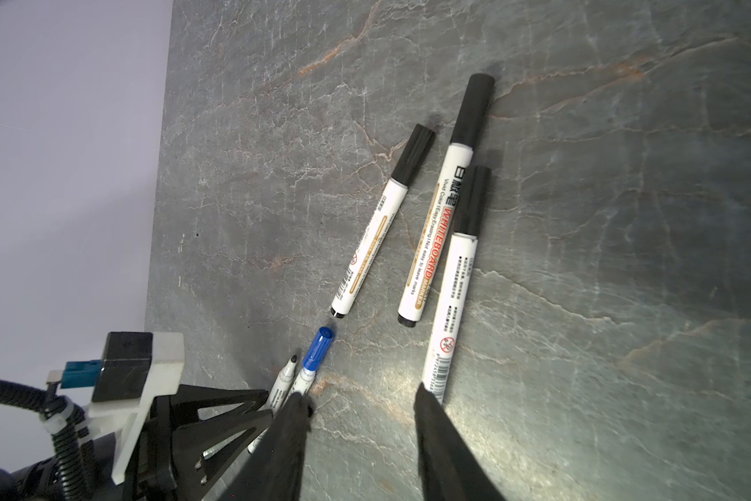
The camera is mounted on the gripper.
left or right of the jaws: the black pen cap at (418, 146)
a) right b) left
a) right

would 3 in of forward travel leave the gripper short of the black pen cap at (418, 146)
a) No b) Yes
b) Yes

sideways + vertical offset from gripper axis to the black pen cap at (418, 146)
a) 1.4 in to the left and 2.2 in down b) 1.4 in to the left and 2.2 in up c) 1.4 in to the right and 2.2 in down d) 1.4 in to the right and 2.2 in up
d) 1.4 in to the right and 2.2 in up

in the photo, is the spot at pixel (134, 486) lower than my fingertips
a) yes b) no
a) yes

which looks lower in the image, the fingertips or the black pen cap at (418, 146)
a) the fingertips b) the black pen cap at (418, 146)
a) the fingertips

